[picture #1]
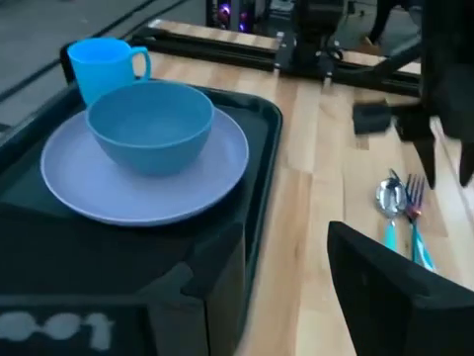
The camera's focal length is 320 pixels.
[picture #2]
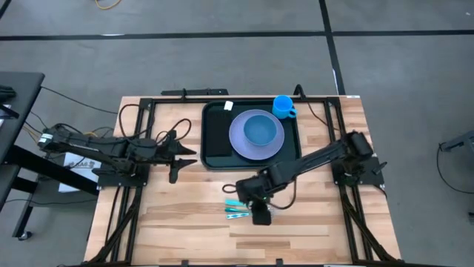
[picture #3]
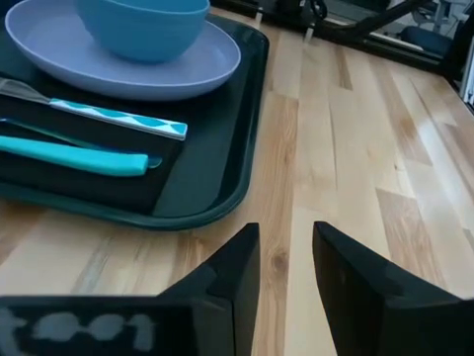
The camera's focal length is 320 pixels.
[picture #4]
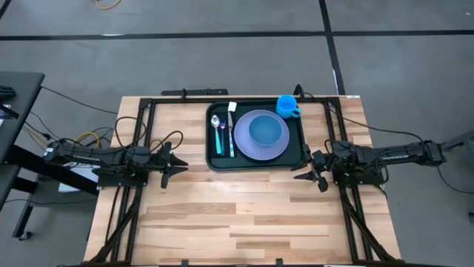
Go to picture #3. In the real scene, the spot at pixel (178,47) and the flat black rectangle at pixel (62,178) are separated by 19.1 cm, point to point.
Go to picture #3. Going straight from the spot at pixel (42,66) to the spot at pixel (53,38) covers 7.5 cm.
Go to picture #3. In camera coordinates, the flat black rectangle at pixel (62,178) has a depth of 22.7 cm.
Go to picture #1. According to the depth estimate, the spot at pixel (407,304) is 5.8 cm from the camera.
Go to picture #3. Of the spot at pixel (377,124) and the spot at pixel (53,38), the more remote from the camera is the spot at pixel (377,124).
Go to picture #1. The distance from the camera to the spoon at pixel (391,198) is 39.2 cm.
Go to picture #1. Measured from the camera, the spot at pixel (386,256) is 7.6 cm away.
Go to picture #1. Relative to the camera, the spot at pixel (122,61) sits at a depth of 46.8 cm.
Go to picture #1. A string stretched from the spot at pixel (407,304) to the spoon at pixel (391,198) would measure 37.3 cm.
